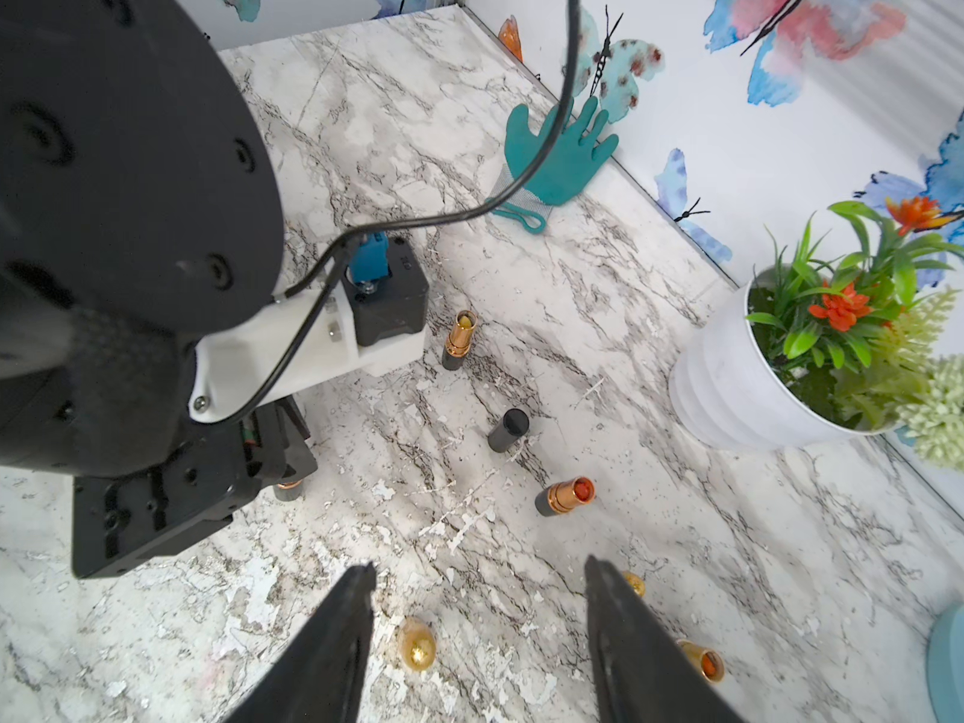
Query: If you want to line up with the white flower pot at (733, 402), is it a left or a right move?
(A) left
(B) right
Result: B
Query: remaining gripper advance to the white flower pot?
(A) 19 cm
(B) 38 cm
Result: A
